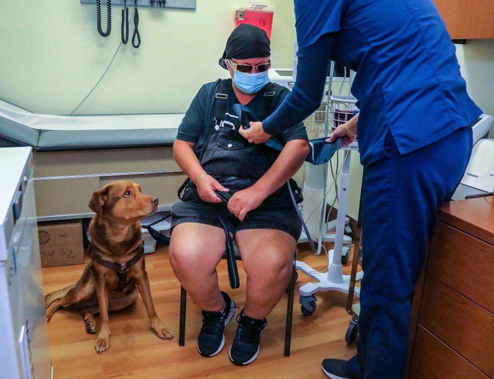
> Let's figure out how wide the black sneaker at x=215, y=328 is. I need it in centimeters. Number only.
9.7
